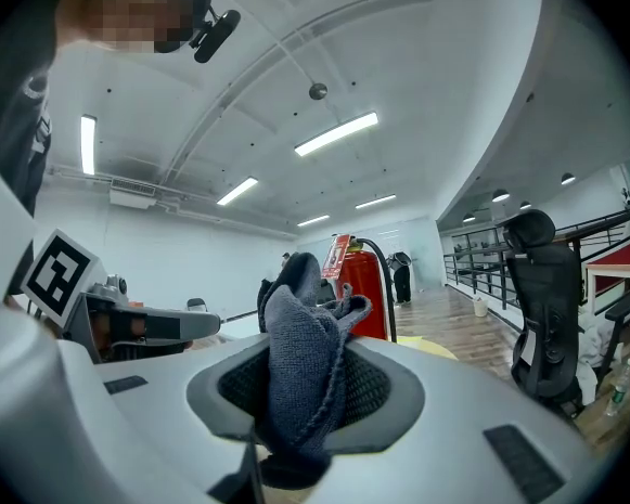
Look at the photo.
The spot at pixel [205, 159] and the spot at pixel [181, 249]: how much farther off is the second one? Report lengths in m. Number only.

0.6

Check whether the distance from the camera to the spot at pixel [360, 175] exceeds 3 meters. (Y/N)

Y

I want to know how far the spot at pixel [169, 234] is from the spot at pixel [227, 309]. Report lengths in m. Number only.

2.5

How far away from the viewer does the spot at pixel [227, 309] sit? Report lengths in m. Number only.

4.2

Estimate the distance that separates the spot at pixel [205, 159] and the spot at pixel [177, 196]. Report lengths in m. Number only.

1.1

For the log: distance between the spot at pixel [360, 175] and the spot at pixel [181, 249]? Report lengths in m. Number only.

5.3

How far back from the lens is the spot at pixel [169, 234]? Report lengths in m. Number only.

3.2

